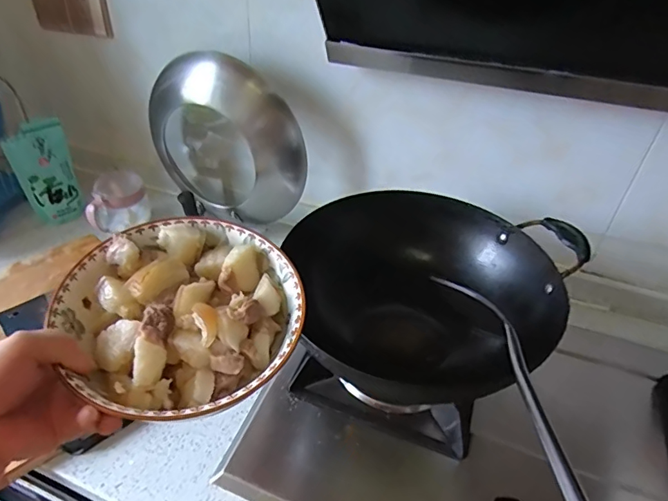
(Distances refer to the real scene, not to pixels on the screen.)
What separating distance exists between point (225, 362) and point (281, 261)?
0.314 feet

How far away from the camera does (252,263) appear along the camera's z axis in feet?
1.27

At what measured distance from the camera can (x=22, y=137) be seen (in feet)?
2.65

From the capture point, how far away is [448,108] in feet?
2.41

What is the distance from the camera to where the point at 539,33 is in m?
0.92

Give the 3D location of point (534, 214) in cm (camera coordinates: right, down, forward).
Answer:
(30.3, -5.6, 76.3)

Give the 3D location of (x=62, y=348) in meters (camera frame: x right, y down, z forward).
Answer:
(-0.171, 0.062, 0.290)

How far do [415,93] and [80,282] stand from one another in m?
0.56

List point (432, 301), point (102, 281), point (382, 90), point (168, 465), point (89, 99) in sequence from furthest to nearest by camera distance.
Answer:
point (89, 99), point (382, 90), point (432, 301), point (168, 465), point (102, 281)

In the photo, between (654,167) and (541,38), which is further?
(541,38)

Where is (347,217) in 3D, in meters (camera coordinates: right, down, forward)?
(0.017, -0.044, 0.648)

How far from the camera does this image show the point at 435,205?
0.69 m

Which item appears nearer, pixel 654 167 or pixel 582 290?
pixel 654 167

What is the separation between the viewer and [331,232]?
0.63 meters

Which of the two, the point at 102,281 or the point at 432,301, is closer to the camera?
the point at 102,281

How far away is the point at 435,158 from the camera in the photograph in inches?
30.91

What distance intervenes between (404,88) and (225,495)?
60.0cm

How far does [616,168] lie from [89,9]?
0.90 metres

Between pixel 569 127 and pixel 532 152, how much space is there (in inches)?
2.23

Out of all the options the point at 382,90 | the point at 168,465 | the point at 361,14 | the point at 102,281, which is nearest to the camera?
the point at 102,281

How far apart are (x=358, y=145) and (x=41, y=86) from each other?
68.8cm

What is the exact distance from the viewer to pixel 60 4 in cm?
85.6

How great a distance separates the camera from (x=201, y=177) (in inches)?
39.66
